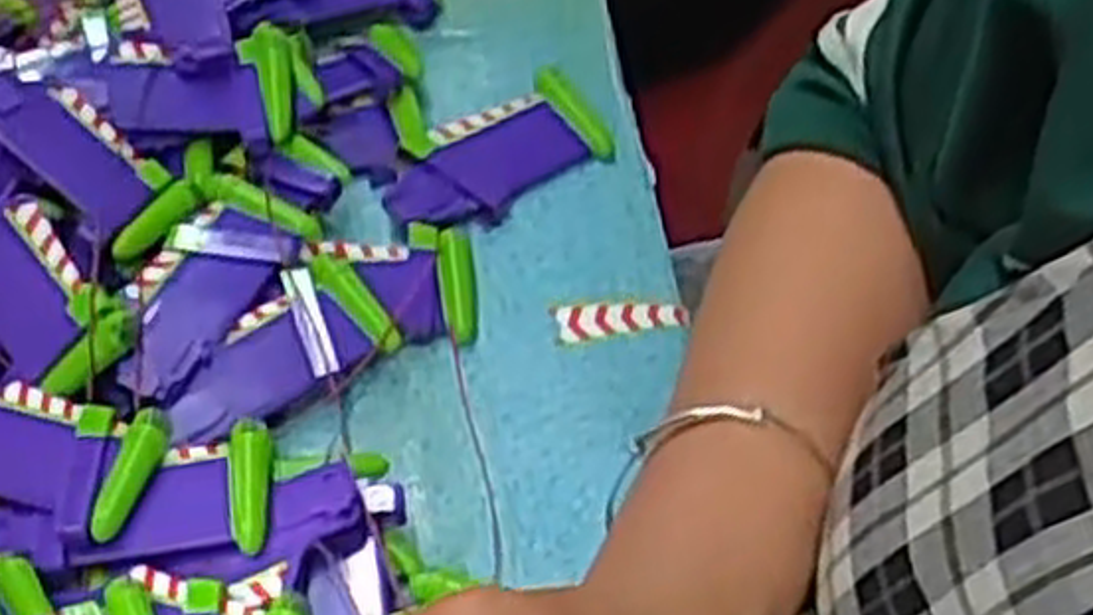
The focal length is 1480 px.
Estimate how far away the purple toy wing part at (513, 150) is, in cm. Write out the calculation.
Endpoints: (390, 218), (591, 110)
Real span ~ 8.4 cm
Span in the image = sqrt((591 - 390)**2 + (218 - 110)**2) = 228 px
Depth = focal length * real span / span in the image = 1480 * 8.4 / 228 = 54.5 cm
